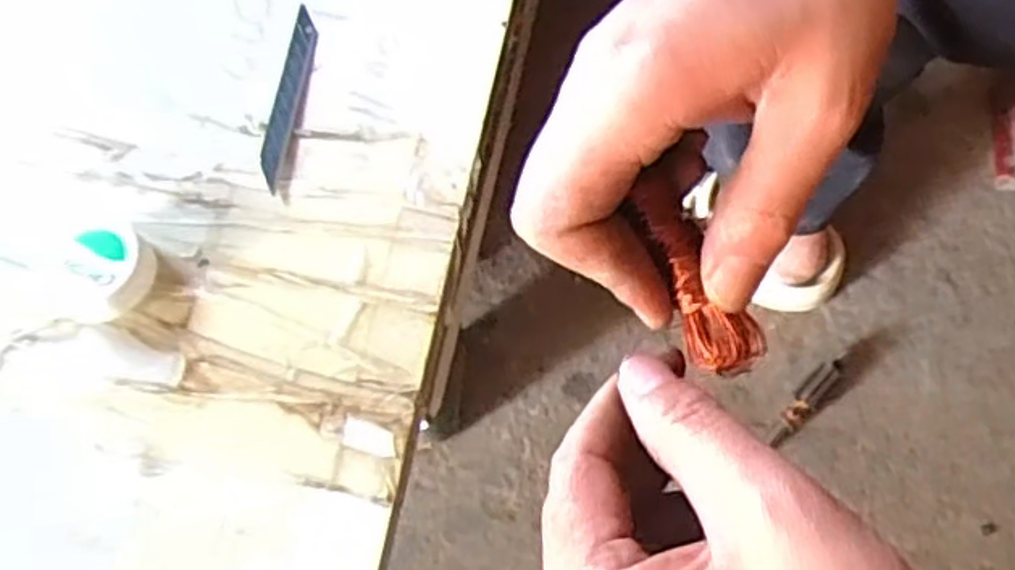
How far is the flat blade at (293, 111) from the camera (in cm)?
33.4
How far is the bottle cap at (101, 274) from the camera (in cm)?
29.5
